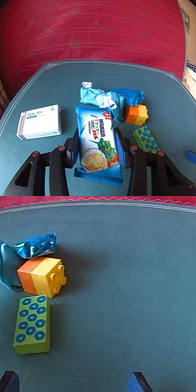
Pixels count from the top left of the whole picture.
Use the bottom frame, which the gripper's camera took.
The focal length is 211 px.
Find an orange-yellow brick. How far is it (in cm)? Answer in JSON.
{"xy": [43, 274], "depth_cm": 20.6}
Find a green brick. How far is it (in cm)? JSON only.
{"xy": [32, 324], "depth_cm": 18.4}
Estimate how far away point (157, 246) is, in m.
0.275
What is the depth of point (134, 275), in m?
0.235
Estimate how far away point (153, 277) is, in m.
0.227
